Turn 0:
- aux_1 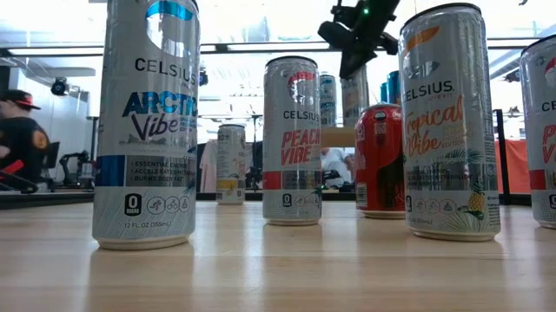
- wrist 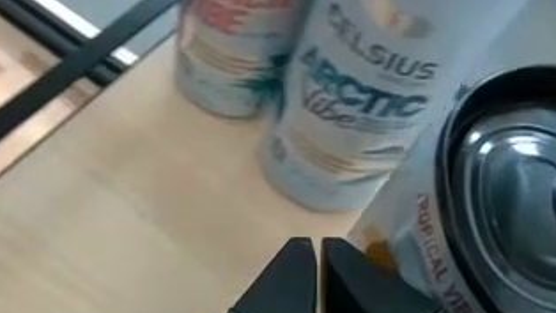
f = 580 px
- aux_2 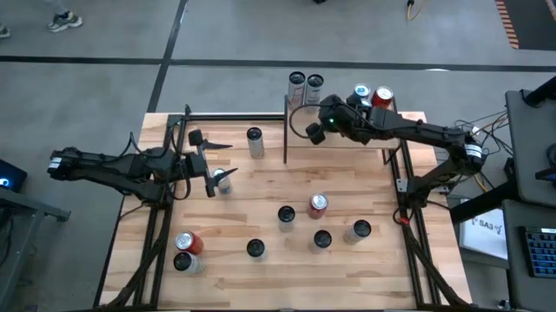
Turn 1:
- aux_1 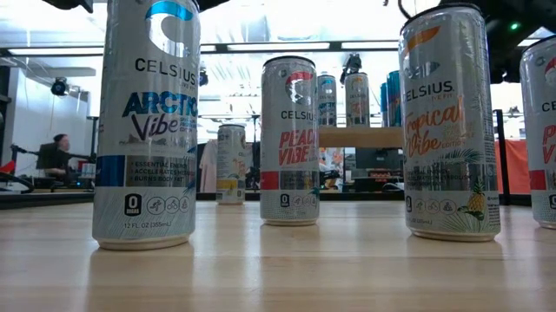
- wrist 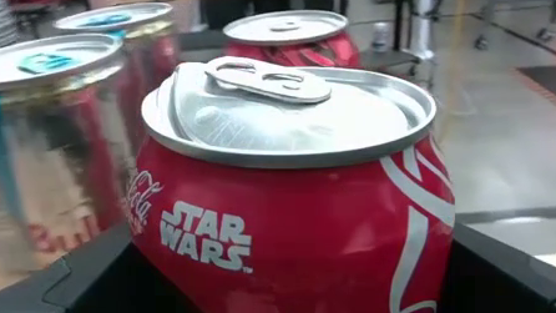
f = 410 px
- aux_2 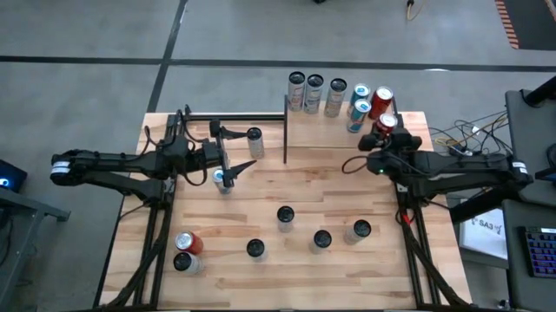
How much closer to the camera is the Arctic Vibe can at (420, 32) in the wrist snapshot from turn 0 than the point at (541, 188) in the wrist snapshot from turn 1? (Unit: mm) 1717
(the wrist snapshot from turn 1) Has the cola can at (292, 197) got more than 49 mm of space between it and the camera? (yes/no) Yes.
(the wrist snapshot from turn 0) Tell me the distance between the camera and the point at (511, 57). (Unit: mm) 1790
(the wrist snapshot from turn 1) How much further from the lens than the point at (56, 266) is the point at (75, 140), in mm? 47
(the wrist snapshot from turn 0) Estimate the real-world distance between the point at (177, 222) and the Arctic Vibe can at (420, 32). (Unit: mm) 128
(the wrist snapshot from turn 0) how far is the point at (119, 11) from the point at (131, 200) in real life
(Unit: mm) 1437
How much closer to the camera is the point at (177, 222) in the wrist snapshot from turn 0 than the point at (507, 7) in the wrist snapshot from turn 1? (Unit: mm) 3845
